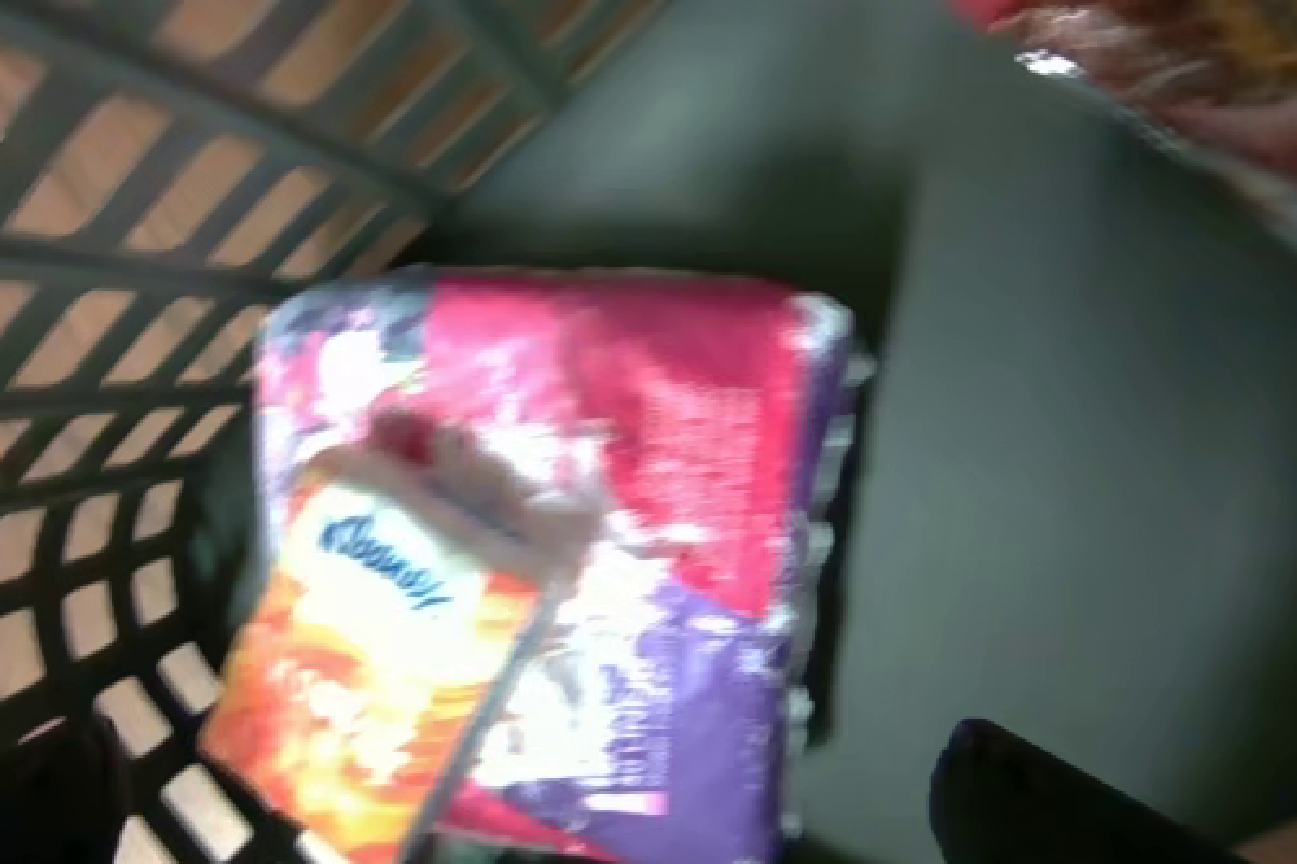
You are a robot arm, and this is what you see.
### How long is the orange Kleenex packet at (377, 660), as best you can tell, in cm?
7.4

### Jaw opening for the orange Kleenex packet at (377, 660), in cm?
5.2

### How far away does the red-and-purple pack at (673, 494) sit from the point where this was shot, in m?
0.168

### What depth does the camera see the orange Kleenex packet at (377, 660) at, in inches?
6.4

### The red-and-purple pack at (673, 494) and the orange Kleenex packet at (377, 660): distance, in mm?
66

